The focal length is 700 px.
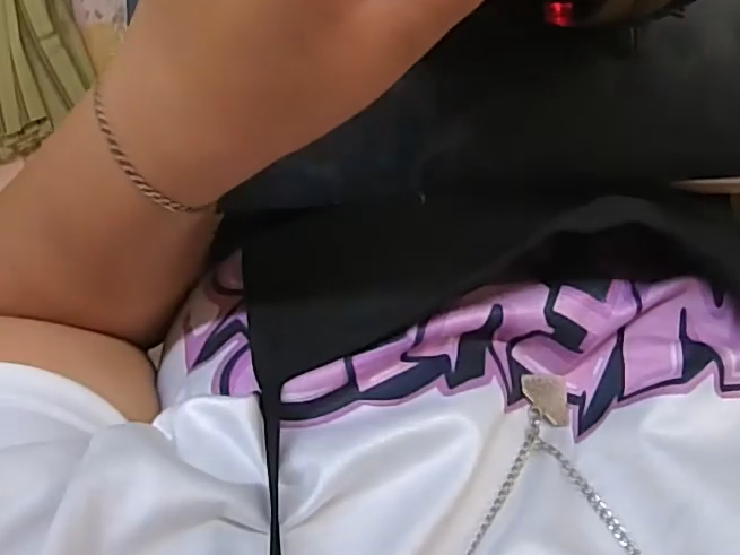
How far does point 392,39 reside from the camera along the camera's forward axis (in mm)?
159

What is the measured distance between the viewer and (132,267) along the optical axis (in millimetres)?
236

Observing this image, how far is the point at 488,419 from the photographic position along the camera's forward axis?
8.44 inches

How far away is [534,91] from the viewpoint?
36.2 cm

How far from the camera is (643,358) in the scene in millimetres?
232

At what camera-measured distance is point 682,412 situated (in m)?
0.211

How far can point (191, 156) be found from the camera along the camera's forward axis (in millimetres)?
183

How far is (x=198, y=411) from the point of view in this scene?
21.9cm

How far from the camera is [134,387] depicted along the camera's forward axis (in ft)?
0.868
